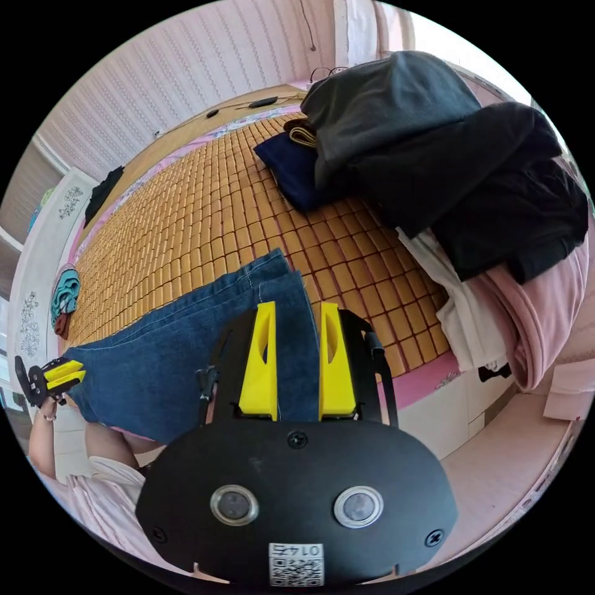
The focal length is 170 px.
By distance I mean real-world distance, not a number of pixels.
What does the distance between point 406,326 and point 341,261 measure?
0.130 m

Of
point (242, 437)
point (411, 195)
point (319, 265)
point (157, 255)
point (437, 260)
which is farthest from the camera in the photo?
point (157, 255)

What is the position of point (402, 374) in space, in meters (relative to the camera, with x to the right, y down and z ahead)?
(0.137, 0.094, 0.197)

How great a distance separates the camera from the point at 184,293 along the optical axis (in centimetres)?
27.6

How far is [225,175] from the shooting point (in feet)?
1.166

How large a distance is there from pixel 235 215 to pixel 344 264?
0.233 m

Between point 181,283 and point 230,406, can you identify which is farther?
point 181,283

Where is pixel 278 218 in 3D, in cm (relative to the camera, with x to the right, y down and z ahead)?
(-3.7, -14.9, 28.3)

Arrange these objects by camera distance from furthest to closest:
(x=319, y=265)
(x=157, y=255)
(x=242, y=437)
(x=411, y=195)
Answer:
1. (x=157, y=255)
2. (x=319, y=265)
3. (x=411, y=195)
4. (x=242, y=437)

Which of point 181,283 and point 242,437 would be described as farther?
point 181,283

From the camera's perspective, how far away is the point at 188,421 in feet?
0.715

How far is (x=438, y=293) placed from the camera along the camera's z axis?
0.692 feet

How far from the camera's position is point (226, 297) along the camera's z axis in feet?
0.834

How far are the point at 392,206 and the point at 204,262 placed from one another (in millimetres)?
302

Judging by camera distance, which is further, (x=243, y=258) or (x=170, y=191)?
(x=170, y=191)

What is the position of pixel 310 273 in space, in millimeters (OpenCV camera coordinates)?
(15, -44, 250)

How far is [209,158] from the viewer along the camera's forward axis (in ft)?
1.335

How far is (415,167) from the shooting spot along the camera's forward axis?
0.112 meters

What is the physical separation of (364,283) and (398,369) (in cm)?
12.6

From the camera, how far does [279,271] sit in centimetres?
24.9

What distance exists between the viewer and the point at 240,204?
312 millimetres

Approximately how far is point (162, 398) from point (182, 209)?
430mm

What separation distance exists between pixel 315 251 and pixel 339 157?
0.143 metres
